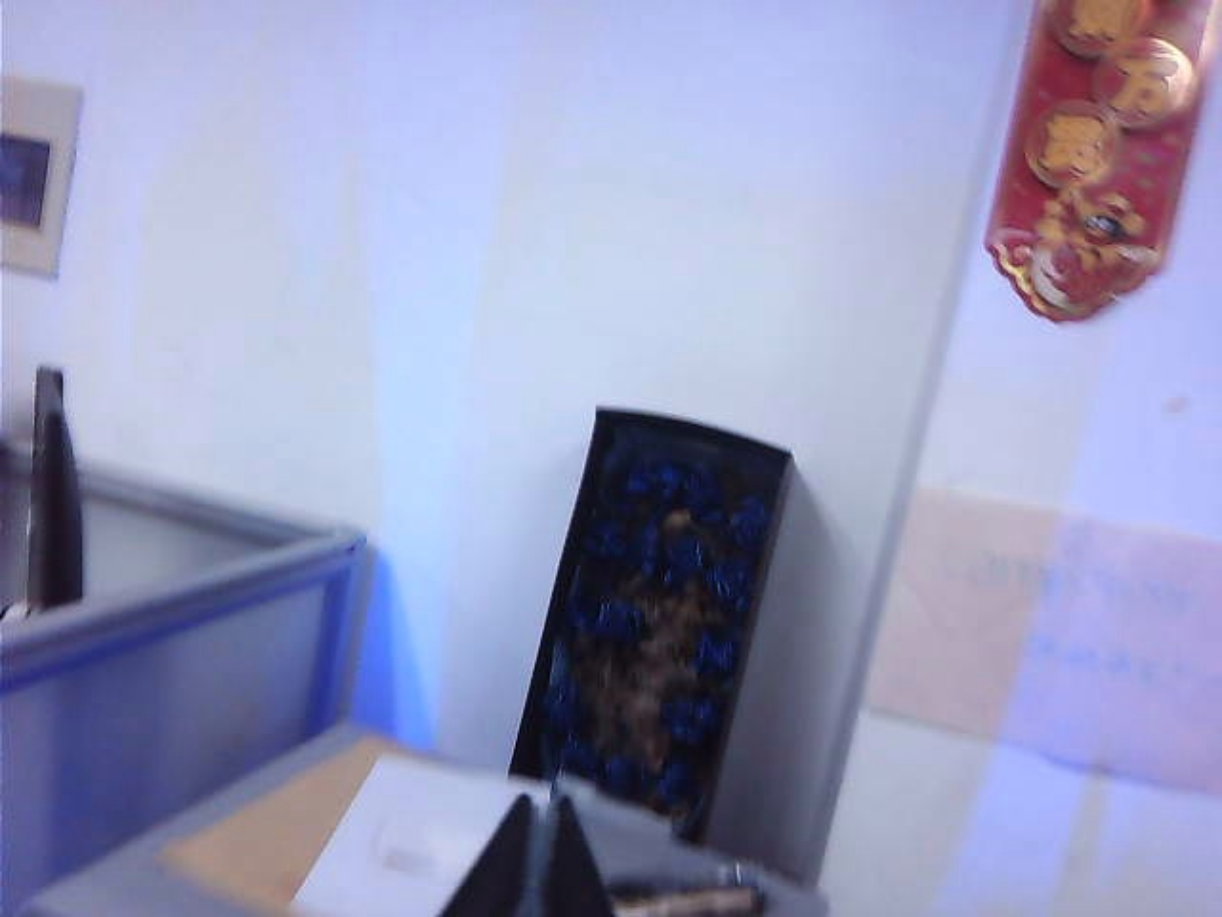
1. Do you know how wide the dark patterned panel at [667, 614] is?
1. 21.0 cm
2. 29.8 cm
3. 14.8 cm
1
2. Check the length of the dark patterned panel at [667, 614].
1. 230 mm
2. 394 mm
2
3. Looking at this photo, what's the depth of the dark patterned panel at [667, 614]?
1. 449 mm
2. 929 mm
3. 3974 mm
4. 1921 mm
2
